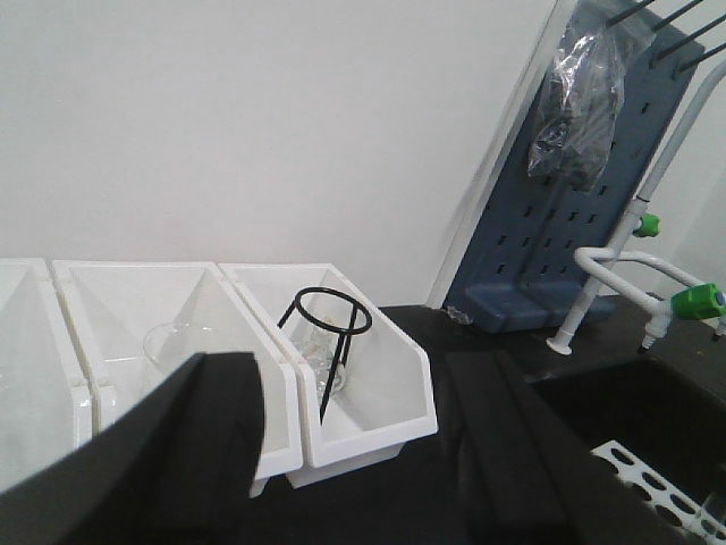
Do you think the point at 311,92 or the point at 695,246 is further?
the point at 695,246

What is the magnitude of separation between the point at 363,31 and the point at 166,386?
0.59 meters

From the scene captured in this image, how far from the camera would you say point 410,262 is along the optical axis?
2.847ft

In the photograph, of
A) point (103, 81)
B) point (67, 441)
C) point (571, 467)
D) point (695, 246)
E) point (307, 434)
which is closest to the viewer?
point (571, 467)

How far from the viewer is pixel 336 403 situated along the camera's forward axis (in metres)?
0.62

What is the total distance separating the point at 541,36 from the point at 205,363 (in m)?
0.79

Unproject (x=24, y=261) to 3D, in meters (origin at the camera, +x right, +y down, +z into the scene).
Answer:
(-0.271, 0.010, 0.489)

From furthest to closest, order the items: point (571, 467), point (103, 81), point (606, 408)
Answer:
point (606, 408), point (103, 81), point (571, 467)

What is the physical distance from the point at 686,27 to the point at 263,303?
0.83m

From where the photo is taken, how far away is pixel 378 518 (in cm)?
50.0

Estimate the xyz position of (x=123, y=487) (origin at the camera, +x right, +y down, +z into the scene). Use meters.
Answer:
(-0.029, 0.032, 0.077)

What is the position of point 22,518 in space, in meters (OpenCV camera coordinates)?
(-0.037, 0.031, 0.066)

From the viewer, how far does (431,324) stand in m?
0.88

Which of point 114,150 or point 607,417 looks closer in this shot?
point 114,150

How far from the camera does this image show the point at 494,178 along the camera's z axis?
853 millimetres

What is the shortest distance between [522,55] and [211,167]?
464 millimetres

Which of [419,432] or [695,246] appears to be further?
[695,246]

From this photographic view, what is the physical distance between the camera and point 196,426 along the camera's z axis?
9.9 cm

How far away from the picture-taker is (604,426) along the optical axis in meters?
1.01

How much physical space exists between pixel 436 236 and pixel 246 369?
77.7cm

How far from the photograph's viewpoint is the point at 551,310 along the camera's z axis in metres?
0.96

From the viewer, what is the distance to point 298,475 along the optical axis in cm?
49.0

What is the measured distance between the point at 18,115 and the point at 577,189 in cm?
76.6
